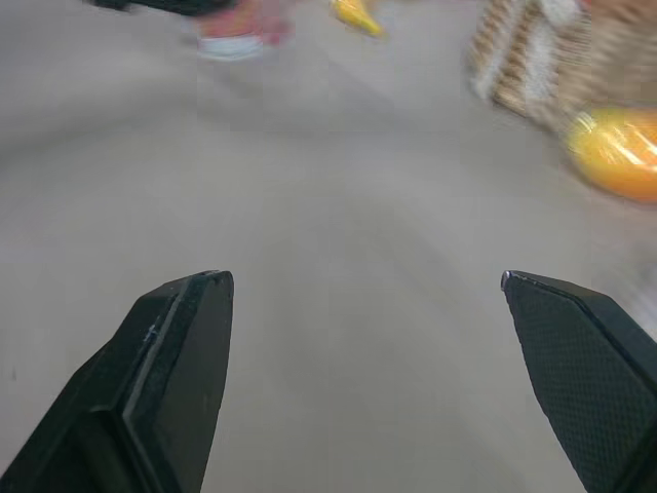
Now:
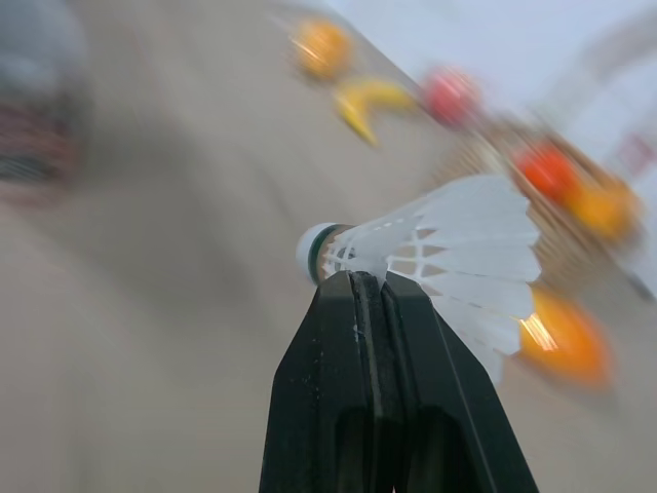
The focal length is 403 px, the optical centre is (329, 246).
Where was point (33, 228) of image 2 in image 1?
[31, 223]
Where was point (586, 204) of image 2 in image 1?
out of view
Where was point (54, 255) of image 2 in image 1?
[59, 241]
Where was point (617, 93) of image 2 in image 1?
out of view
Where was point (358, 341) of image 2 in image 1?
on the gripper
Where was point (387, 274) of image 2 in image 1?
moved
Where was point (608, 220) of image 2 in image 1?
out of view
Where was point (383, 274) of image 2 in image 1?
moved
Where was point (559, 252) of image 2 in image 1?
[640, 50]
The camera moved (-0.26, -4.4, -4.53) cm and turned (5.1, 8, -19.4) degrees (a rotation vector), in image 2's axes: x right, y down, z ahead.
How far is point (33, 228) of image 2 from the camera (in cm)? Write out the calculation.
In image 1: (31, 223)
Lens distortion: small
Without the rotation = (31, 223) rotated by (-5.1, -8, 19.4) degrees = (-38, 139)
Parallax in y = 139 - 228 = -89 px
Pixels from centre = 139 - 246 = -107 px
Depth = (focal length · move down - pixels from centre · move ahead) / parallax = (403 · (-4.4) - (-107) · (-4.53)) / (-89) = (-1773.2 - 484.71) / (-89) = -2257.91 / (-89) = 25.4 cm
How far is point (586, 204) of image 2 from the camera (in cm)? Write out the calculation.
In image 1: out of view, so can't triangulate
Depth ≈ 39.4 cm
